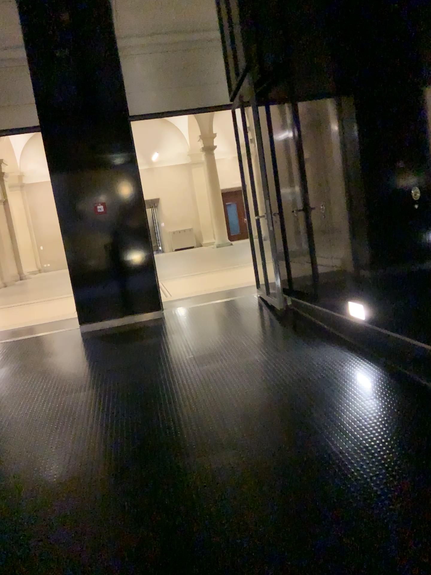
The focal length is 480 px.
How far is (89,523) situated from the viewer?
88.6 inches

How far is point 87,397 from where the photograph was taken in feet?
12.1

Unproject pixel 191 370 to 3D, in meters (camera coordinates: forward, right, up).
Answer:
(3.91, -0.19, -0.73)

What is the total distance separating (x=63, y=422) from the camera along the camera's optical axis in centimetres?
331

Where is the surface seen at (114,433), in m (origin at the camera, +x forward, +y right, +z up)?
(3.11, -0.65, -0.99)

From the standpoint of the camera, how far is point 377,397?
313 cm

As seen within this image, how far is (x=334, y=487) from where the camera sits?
2236mm

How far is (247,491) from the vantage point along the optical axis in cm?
230

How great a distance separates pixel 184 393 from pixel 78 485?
43.9 inches

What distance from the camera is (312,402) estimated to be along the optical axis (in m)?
3.12

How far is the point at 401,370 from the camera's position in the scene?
3.48 meters

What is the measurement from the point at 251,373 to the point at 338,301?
102cm

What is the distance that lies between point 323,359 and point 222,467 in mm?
1524

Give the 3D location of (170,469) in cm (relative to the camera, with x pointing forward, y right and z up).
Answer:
(259, -24, -102)

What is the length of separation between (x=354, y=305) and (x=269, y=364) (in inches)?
34.5

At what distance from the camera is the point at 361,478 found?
89.4 inches
